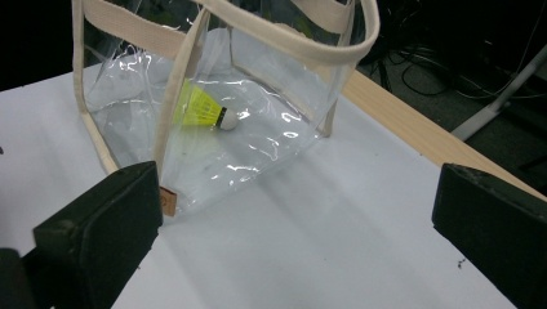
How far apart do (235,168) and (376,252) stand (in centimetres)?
17.3

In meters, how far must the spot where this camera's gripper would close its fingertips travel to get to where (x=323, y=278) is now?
0.183

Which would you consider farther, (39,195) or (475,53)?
(475,53)

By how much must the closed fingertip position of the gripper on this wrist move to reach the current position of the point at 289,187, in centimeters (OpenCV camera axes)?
(1.0, 3.1, 20.2)

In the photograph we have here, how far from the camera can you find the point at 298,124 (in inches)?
14.88

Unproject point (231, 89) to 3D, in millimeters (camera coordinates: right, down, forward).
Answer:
(-60, -94, 407)

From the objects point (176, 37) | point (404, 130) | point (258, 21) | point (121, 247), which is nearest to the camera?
point (121, 247)

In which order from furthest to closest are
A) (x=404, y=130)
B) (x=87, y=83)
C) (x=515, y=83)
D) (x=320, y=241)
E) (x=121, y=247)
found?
(x=515, y=83) > (x=404, y=130) > (x=87, y=83) > (x=320, y=241) > (x=121, y=247)

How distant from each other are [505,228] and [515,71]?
191.6 cm

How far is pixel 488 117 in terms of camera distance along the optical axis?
1.327m

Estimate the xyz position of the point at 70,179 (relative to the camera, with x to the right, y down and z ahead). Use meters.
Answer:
(-0.219, 0.028, 0.300)

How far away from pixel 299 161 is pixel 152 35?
202 millimetres

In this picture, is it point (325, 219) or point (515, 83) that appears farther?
point (515, 83)

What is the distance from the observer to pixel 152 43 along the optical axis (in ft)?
0.743

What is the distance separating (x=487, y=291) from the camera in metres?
0.257

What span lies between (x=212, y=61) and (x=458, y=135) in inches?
48.33

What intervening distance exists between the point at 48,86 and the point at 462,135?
1441 millimetres

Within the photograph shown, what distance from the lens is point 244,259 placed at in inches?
10.30

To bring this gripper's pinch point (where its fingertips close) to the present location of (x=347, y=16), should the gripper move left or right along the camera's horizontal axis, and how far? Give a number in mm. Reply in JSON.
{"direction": "right", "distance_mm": 52}

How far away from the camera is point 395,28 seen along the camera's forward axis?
1.564 m

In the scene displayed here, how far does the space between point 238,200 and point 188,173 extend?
66 millimetres

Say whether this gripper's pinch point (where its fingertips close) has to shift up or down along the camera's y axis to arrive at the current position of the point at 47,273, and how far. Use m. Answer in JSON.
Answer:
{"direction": "down", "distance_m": 0.016}

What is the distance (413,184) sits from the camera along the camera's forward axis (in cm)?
32.7

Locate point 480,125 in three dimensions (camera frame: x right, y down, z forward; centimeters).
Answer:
(96.3, -13.3, 129.1)

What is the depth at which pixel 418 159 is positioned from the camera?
13.88 inches

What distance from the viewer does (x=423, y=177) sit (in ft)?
1.101

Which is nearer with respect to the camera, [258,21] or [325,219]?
[258,21]
